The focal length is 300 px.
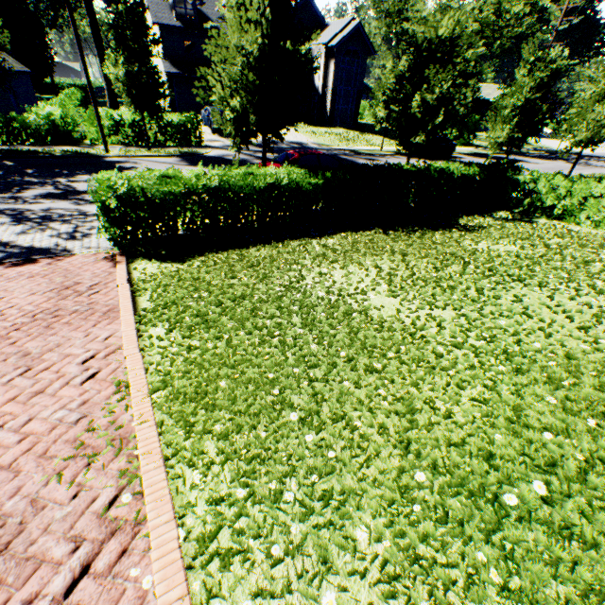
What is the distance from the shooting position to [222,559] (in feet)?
7.00

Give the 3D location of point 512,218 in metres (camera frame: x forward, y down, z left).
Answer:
(11.61, -3.21, -8.07)

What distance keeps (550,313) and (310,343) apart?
410 centimetres

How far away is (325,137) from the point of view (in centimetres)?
2945

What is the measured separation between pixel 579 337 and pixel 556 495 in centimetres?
314

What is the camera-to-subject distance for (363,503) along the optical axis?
96.7 inches

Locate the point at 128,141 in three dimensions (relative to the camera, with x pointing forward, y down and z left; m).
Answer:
(21.08, -11.23, 12.15)

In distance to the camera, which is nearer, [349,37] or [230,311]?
[230,311]

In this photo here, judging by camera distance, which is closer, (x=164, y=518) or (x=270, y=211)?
(x=164, y=518)

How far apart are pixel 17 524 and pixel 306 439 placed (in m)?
2.34

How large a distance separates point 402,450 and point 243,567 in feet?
5.23

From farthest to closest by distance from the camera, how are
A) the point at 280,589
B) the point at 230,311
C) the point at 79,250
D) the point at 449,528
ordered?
the point at 79,250
the point at 230,311
the point at 449,528
the point at 280,589

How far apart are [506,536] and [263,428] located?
211cm

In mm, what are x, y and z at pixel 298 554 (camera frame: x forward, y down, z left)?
(2148, 1789, 30)

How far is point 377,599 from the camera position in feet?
6.47

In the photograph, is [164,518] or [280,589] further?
[164,518]

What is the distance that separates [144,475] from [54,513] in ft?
2.15

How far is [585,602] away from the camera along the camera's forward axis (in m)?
1.65

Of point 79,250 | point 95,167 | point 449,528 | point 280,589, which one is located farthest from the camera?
point 95,167

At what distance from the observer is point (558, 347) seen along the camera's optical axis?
413cm

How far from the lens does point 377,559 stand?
7.04 feet

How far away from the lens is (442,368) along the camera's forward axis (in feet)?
12.6

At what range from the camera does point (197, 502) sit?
2.50 metres
